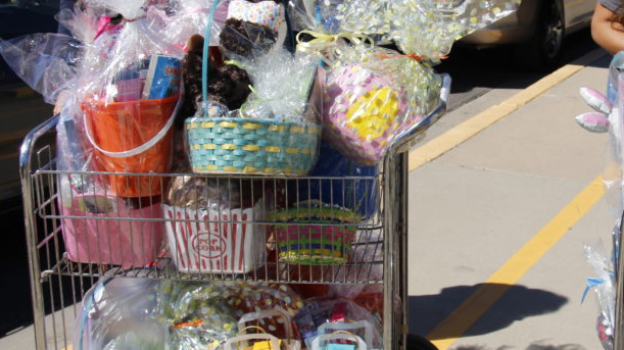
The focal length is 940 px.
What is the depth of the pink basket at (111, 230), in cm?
259.0
